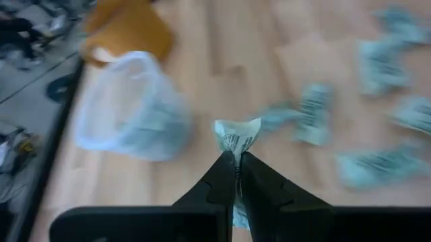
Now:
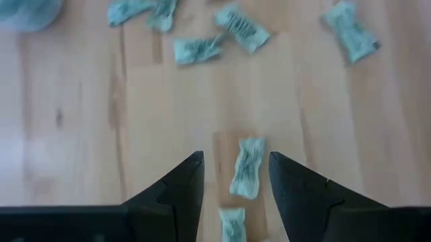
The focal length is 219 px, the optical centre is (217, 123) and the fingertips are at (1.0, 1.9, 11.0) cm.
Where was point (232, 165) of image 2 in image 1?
out of view
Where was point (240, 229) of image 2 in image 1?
out of view
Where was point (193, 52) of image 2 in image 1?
[372, 169]
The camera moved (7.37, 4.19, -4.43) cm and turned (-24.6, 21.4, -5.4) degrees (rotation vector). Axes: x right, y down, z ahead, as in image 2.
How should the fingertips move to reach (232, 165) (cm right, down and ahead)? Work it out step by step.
Same point in image 1: out of view, so can't triangulate
Depth ≈ 21.2 cm
Right of the camera = (x - centre x) * depth / focal length = (232 - 217) * 21.2 / 219 = 1.5 cm
Down from the camera = (y - centre y) * depth / focal length = (165 - 123) * 21.2 / 219 = 4.1 cm
Offset = (right, down, depth) - fingertips = (1.5, 4.1, 21.2) - (1.0, 1.9, 11.0) = (0.5, 2.2, 10.2) cm
Between the fingers? no
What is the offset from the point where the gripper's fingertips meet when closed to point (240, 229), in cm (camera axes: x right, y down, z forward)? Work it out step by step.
Same point in image 1: out of view, so can't triangulate
Depth ≈ 19.9 cm
Right of the camera ≈ 2.1 cm
Down from the camera ≈ 9.8 cm
Offset = (right, down, depth) - fingertips = (2.1, 9.8, 19.9) - (1.0, 1.9, 11.0) = (1.1, 7.9, 8.9) cm
Between the fingers? no
